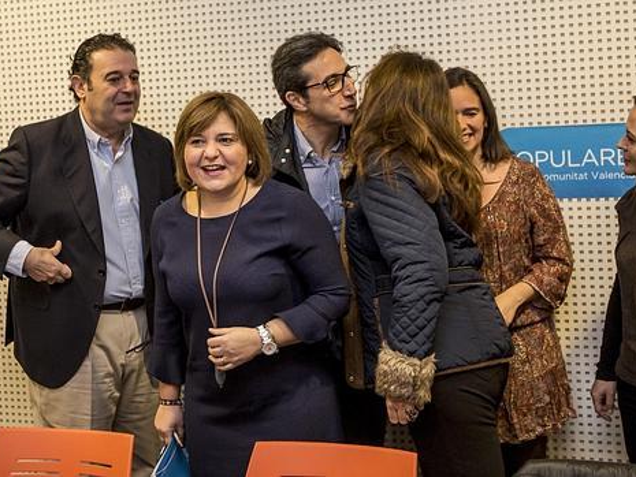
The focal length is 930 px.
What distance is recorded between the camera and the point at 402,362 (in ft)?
8.11

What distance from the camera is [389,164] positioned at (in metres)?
2.55

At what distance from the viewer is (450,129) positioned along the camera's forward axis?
2.62 metres

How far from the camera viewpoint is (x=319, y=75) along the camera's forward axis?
10.4 feet

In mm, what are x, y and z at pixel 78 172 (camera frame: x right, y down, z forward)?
(-900, -247, 3523)

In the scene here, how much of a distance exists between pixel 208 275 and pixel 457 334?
723 millimetres

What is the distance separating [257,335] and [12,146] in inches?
59.0

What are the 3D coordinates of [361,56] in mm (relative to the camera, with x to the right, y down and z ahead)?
(184, -764, 3897)

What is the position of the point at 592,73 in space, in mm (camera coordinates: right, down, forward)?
(1068, -643, 3580)

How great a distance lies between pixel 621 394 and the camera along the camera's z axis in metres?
2.88

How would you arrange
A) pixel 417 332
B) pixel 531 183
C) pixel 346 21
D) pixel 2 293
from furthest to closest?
1. pixel 2 293
2. pixel 346 21
3. pixel 531 183
4. pixel 417 332

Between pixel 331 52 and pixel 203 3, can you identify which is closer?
pixel 331 52

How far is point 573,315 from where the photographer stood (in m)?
3.71

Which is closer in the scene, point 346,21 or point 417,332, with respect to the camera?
point 417,332

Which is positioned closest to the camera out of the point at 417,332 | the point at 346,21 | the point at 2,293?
the point at 417,332

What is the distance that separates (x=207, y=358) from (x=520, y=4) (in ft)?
6.36

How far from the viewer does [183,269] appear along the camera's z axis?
269 centimetres

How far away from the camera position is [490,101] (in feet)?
10.5

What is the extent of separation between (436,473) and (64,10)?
114 inches

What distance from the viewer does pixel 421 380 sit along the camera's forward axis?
96.8 inches

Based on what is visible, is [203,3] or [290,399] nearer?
[290,399]

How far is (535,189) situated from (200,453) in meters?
1.40

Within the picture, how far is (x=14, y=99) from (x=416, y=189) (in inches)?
104
